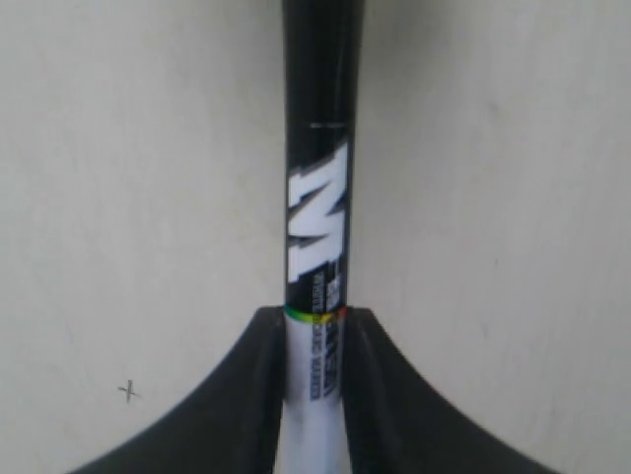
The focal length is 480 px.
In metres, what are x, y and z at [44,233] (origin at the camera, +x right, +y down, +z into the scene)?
(-0.087, 0.006, 0.158)

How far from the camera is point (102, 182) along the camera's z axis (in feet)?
0.494

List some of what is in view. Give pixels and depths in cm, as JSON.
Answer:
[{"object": "marker", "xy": [317, 198], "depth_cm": 9.4}]

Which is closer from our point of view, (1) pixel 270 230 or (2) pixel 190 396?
(2) pixel 190 396

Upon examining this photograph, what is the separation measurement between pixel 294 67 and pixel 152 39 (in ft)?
0.214

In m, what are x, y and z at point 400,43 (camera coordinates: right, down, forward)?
(0.023, -0.045, 0.130)

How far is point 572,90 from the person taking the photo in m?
0.130

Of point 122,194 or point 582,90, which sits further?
point 122,194

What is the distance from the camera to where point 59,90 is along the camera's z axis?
142 millimetres

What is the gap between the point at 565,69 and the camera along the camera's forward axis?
0.128m

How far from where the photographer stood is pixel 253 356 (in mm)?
90

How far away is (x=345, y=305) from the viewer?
10.8cm

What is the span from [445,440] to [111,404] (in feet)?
0.490

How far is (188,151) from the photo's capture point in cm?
14.5

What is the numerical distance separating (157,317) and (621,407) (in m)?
0.156

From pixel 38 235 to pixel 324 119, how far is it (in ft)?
0.383

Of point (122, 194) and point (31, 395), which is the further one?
point (31, 395)

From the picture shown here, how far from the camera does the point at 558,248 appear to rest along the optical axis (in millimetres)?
144
